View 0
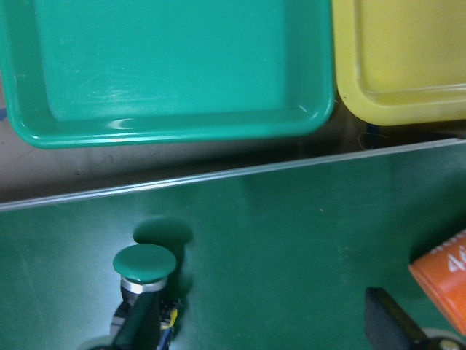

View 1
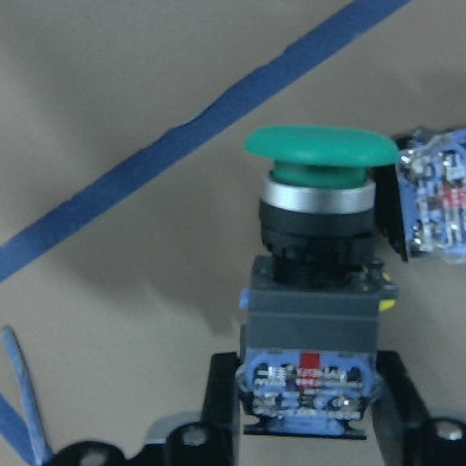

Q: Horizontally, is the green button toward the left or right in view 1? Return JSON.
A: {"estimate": "right"}
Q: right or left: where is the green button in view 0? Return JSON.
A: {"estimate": "left"}
